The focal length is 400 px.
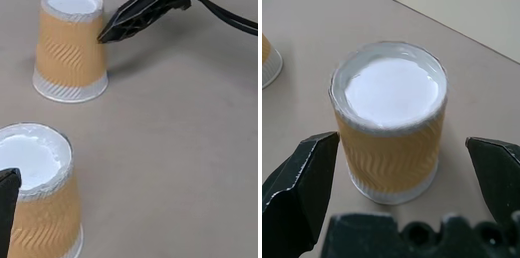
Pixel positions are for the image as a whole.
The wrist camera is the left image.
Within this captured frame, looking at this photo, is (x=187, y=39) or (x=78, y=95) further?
(x=187, y=39)

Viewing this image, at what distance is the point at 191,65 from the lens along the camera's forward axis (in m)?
0.43

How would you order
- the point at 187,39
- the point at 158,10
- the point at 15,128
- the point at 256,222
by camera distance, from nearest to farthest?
the point at 15,128
the point at 256,222
the point at 158,10
the point at 187,39

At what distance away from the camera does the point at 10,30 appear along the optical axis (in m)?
0.43

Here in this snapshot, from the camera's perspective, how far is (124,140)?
0.34m

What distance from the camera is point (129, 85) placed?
0.40 metres

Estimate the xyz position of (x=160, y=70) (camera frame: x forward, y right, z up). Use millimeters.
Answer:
(419, 32, 60)

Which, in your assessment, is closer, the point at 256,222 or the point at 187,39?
the point at 256,222

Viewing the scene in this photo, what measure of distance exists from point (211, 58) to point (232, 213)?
20.4 cm

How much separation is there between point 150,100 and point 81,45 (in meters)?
0.08

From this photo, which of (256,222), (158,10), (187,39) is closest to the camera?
(256,222)

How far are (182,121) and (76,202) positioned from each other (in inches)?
6.34

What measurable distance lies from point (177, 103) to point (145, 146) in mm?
70

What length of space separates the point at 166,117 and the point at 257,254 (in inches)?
5.76

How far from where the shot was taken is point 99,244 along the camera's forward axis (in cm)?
26.6

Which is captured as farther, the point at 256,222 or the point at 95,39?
the point at 95,39

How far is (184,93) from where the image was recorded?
39.8cm

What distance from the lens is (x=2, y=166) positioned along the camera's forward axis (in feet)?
0.69

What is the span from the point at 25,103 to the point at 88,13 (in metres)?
0.10

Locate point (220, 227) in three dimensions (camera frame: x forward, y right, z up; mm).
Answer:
(290, 67, -73)

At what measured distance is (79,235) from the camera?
26.3cm

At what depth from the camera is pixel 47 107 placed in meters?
0.36

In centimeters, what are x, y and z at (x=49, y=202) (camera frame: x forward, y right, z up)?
(20.7, -4.2, -3.9)
